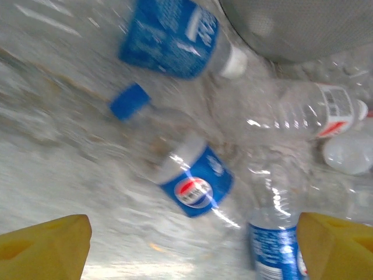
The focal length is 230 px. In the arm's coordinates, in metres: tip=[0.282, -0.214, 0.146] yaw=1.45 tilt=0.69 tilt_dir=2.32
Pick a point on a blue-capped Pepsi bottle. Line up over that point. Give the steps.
Blue-capped Pepsi bottle: at (190, 184)
Going straight down, the gripper lands at: (125, 186)
Gap right in the picture ~ 0.035 m
Gap up in the picture ~ 0.006 m
Picture right, in the arm's axes = (cos(yaw), sin(yaw)) = (cos(1.45), sin(1.45)) = (0.121, 0.993)
Picture up, in the arm's axes = (-sin(yaw), cos(yaw)) = (-0.993, 0.121)
Move = gap right * picture right + gap up * picture up = 0.035 * (0.121, 0.993) + 0.006 * (-0.993, 0.121) = (-0.002, 0.035) m
Goal = tip + move = (0.282, -0.214) + (-0.002, 0.035) = (0.280, -0.179) m
Distance to move = sqrt((-0.002)**2 + 0.035**2) = 0.035 m
Lined up to begin with (within 0.02 m)? 0.035 >= 0.02, so no
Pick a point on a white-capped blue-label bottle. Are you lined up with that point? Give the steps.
White-capped blue-label bottle: at (175, 36)
Going straight down, the gripper lands at: (125, 186)
Gap right in the picture ~ 0.022 m
Gap up in the picture ~ 0.118 m
Picture right, in the arm's axes = (cos(yaw), sin(yaw)) = (cos(1.45), sin(1.45)) = (0.121, 0.993)
Picture up, in the arm's axes = (-sin(yaw), cos(yaw)) = (-0.993, 0.121)
Move = gap right * picture right + gap up * picture up = 0.022 * (0.121, 0.993) + 0.118 * (-0.993, 0.121) = (-0.115, 0.036) m
Goal = tip + move = (0.282, -0.214) + (-0.115, 0.036) = (0.167, -0.178) m
Distance to move = sqrt((-0.115)**2 + 0.036**2) = 0.121 m
Lined up (within 0.02 m)? 0.121 >= 0.02, so no
